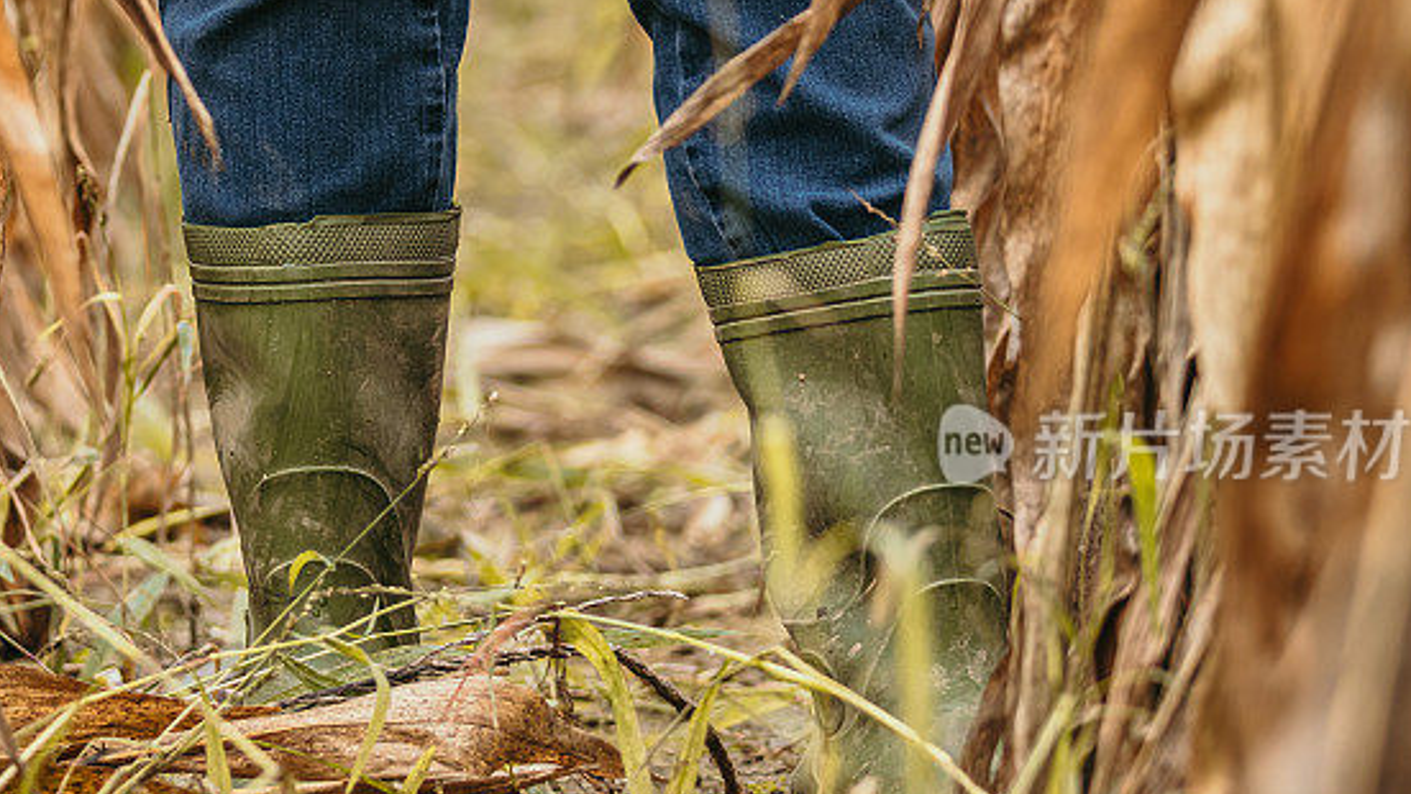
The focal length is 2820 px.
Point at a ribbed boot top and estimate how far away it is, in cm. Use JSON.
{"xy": [841, 280], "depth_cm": 165.1}
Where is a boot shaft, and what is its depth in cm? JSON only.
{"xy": [323, 403], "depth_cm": 179.3}
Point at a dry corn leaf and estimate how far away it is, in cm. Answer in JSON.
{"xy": [254, 741], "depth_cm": 157.6}
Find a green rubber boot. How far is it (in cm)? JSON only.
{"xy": [871, 498], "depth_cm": 164.8}
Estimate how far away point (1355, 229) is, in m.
1.041
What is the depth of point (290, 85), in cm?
175.1
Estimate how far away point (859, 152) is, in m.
1.658
